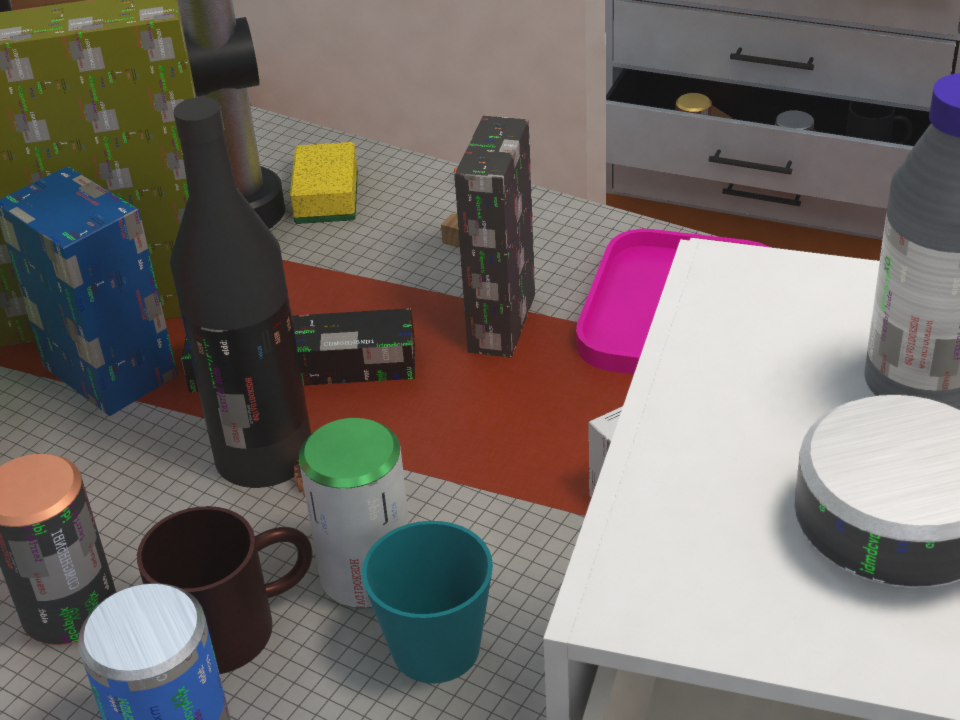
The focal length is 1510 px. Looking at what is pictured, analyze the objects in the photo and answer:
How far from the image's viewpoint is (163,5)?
1152 mm

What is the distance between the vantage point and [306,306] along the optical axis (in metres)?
1.303

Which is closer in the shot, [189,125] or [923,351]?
[923,351]

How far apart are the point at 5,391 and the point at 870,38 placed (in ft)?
6.179

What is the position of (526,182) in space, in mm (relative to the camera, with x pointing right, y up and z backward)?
(37, 142, -1208)

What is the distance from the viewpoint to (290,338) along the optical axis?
1.077 metres

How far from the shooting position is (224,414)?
108.8 centimetres

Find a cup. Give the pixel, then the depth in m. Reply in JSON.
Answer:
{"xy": [429, 585], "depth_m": 1.007}

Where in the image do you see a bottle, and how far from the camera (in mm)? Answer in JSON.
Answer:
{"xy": [235, 313], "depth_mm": 1027}

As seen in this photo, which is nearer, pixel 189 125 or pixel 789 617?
pixel 789 617

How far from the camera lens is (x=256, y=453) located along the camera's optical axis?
110.8 centimetres

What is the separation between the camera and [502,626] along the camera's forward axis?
101.3 centimetres

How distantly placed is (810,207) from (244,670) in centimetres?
214.1

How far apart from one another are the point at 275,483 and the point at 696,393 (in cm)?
50.5

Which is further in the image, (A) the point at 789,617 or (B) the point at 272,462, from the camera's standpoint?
(B) the point at 272,462

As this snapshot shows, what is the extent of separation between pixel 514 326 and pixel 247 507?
26.6cm

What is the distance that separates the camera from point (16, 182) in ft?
3.900

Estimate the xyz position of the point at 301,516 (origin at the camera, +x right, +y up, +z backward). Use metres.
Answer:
(-0.131, -0.114, -1.105)

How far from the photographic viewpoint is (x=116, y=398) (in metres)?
1.199
